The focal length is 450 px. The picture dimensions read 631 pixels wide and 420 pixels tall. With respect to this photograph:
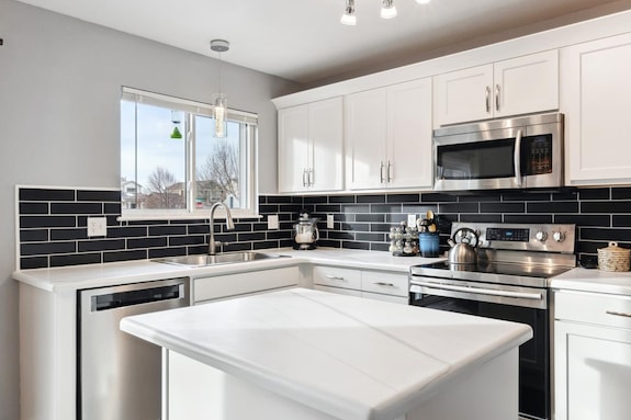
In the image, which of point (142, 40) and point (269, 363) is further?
point (142, 40)

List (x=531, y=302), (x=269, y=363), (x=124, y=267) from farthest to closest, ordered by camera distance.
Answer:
(x=124, y=267) > (x=531, y=302) > (x=269, y=363)

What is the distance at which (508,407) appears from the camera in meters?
1.22

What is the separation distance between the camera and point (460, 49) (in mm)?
3127

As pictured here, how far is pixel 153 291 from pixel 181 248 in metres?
0.82

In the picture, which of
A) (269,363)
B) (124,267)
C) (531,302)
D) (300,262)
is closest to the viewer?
(269,363)

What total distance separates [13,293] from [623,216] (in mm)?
3338

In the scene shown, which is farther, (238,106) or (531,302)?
(238,106)

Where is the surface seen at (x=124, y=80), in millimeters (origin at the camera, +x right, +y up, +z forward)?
(-1213, 822, 2880)

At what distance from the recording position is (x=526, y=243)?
279 centimetres

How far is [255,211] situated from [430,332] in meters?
2.66

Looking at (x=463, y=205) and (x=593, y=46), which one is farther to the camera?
(x=463, y=205)

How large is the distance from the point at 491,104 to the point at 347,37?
40.5 inches

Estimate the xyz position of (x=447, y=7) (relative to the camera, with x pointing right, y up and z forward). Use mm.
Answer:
(739, 1139, 2545)

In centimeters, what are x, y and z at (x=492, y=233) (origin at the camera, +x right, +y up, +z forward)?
(115, -15, 293)

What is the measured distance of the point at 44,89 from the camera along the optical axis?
254 cm

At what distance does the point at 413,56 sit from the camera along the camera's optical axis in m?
3.36

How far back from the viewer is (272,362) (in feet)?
3.15

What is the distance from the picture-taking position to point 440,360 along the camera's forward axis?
97 cm

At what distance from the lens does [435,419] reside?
3.20ft

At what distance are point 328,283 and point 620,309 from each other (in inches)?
66.2

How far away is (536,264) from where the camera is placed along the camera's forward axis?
2721mm

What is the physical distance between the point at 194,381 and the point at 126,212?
76.0 inches
